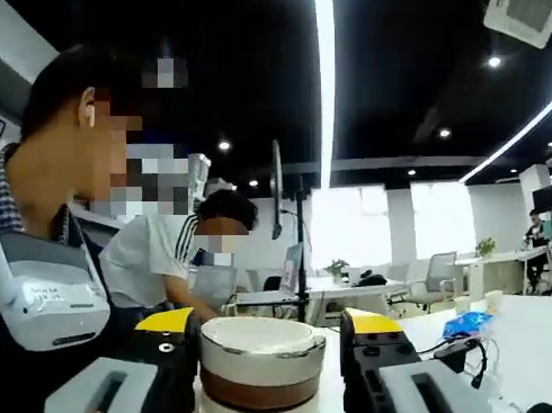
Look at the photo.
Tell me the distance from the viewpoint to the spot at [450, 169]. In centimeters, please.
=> ~412.3 cm.
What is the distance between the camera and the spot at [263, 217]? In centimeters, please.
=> ~487.6 cm.
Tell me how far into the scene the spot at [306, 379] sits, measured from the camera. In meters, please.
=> ~0.077 m.
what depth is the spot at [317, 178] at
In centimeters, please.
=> ~464.9 cm.
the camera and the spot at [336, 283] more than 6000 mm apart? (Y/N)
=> N.
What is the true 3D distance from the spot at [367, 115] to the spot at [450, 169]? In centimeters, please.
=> ~282.3 cm.
